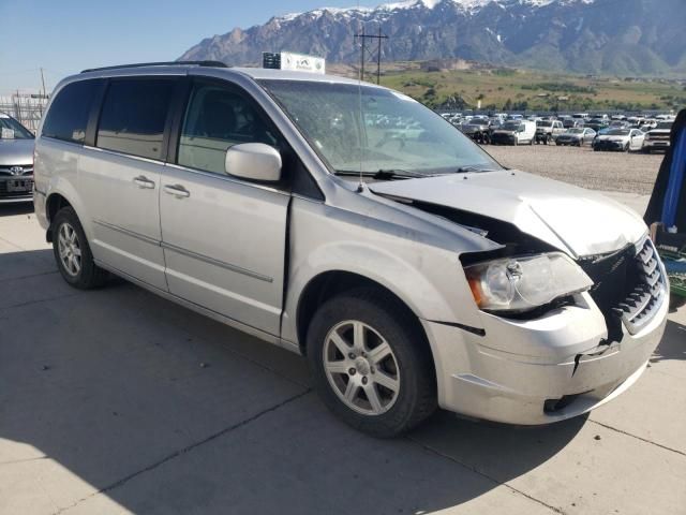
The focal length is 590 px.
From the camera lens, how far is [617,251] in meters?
3.01

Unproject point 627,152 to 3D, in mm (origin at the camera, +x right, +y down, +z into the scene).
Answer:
(16471, -6049, 34250)

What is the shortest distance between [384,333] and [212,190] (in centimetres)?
146

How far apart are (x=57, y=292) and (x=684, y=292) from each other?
539 centimetres

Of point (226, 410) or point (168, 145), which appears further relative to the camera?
point (168, 145)

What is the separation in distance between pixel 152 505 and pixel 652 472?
2.35m

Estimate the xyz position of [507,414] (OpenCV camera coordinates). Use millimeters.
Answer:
(739, 705, 2658)

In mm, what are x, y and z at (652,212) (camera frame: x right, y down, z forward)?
(2860, -411, 5473)

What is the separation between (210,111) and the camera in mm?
3770

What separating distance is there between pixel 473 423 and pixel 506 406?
712 mm

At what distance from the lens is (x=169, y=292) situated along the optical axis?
4.12 meters

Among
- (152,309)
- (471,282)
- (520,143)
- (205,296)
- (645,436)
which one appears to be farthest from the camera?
(520,143)

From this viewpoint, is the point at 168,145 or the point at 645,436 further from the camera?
the point at 168,145

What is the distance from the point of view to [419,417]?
9.48ft

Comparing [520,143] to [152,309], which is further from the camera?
[520,143]

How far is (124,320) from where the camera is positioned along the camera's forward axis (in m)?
4.69

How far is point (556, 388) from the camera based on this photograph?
257 cm

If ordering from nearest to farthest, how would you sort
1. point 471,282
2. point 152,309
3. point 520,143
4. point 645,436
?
point 471,282, point 645,436, point 152,309, point 520,143

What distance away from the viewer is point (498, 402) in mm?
2635

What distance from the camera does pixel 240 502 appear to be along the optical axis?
2598 millimetres

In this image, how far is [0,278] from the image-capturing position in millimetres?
5781

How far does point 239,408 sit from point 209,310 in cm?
73

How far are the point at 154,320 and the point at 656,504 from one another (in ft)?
11.8
